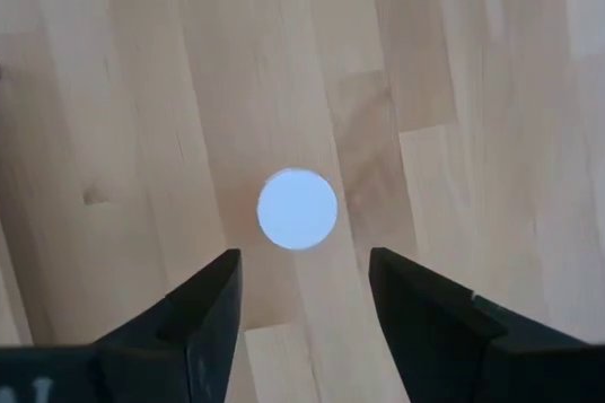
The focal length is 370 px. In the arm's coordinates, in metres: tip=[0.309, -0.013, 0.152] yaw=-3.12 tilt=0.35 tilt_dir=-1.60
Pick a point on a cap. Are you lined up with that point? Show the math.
Cap: pixel (297, 209)
Going straight down, the gripper lands at: (290, 234)
Error right in the image ≈ 0.003 m
Error up in the image ≈ 0.014 m
Image right, in the arm's axes = (cos(yaw), sin(yaw)) = (cos(-3.12), sin(-3.12)) = (-1.000, -0.022)
Image up, in the arm's axes = (-sin(yaw), cos(yaw)) = (0.022, -1.000)
Move = error right * image right + error up * image up = 0.003 * (-1.000, -0.022) + 0.014 * (0.022, -1.000) = (-0.003, -0.014) m
Target = tip + move = (0.309, -0.013) + (-0.003, -0.014) = (0.306, -0.027) m
Distance to move = sqrt((-0.003)^2 + (-0.014)^2) = 0.014 m
Lined up (within 0.02 m)? 0.014 < 0.02, so yes
